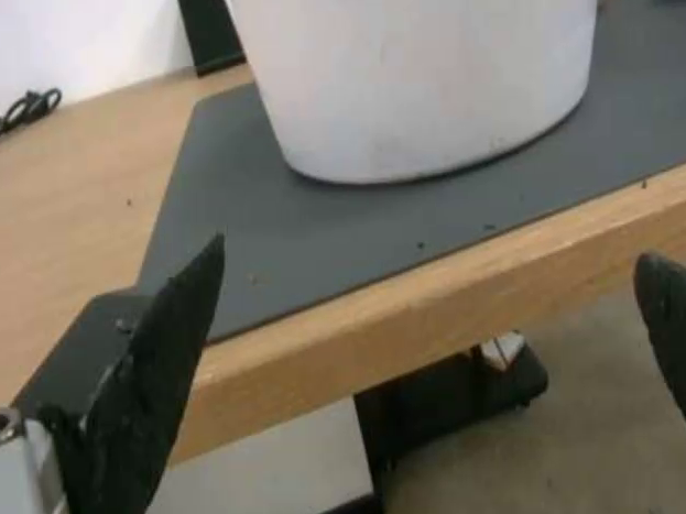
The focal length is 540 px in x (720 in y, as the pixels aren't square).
farther target (pixel (501, 418), pixel (14, 476)) ... Pixel (501, 418).
est. distance pixel (520, 504) to pixel (298, 304) ... 96.7 cm.
viewer distance to pixel (44, 418) ... 8.0 cm.
closer: pixel (333, 215) or pixel (298, 304) ... Pixel (298, 304).
pixel (520, 504) z-depth ... 103.1 cm.
pixel (499, 282) camera range ... 20.1 cm.
